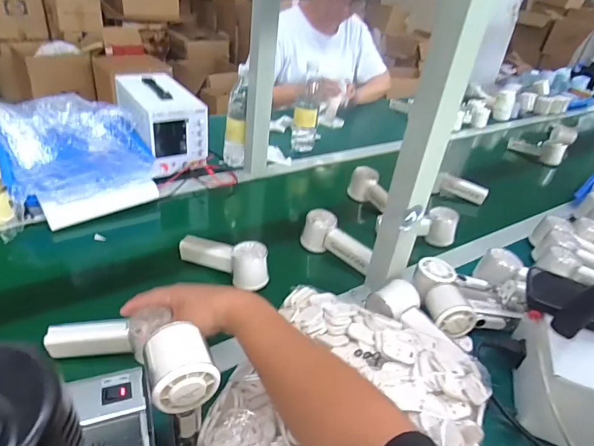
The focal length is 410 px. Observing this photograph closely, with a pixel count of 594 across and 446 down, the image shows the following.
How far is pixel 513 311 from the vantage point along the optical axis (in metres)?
0.594

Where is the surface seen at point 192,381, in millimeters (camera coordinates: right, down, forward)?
(-88, 134, 344)

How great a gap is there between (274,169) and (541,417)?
0.720 m

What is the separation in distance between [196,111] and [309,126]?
317 millimetres

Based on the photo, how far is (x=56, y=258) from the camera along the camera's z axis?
69.8 centimetres

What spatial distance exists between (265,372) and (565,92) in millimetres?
1806

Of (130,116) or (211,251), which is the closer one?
(211,251)

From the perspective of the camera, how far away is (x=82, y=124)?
2.762 feet

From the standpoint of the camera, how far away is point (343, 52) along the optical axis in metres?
1.391

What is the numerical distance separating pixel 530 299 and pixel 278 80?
3.445 ft

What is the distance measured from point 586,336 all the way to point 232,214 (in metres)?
0.738

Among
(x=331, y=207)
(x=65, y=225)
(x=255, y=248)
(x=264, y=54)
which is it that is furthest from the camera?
(x=331, y=207)

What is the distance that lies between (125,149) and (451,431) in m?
0.736

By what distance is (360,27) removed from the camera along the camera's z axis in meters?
1.363

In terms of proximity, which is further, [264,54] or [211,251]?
[264,54]

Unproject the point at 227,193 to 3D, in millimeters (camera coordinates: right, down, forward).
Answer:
(-169, -72, 994)

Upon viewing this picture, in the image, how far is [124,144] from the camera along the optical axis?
0.828 m

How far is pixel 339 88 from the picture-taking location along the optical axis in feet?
3.946

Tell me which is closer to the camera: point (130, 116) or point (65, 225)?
point (65, 225)

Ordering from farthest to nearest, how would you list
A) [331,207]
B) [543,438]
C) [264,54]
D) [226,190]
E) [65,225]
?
[331,207], [226,190], [264,54], [65,225], [543,438]

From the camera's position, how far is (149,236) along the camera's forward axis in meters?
0.862

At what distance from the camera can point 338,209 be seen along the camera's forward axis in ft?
3.869

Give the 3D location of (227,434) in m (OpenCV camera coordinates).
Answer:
(-0.071, 0.215, 0.415)
